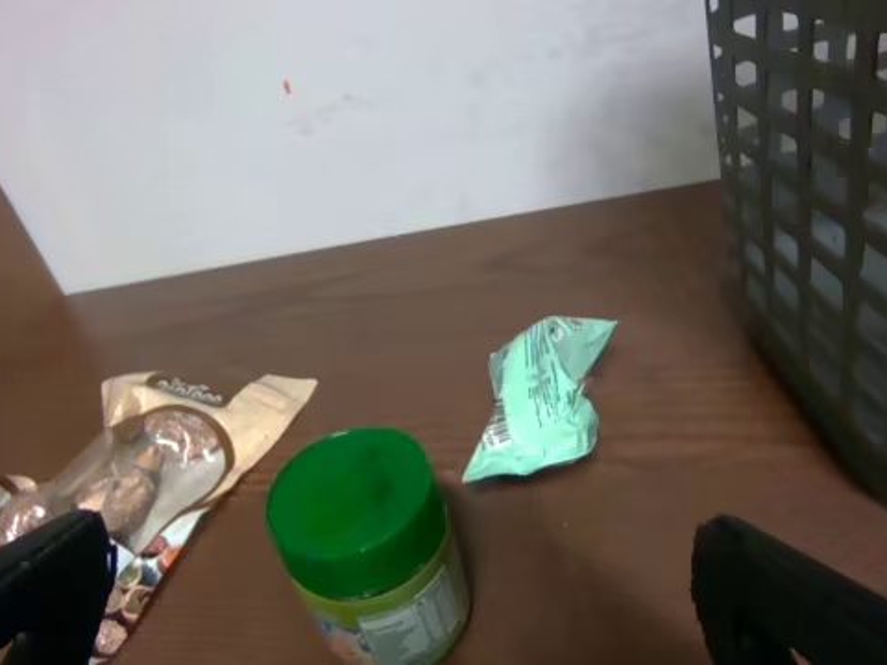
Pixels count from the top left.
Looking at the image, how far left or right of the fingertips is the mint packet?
Right 6.9 cm
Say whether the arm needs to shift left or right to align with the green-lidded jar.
Left
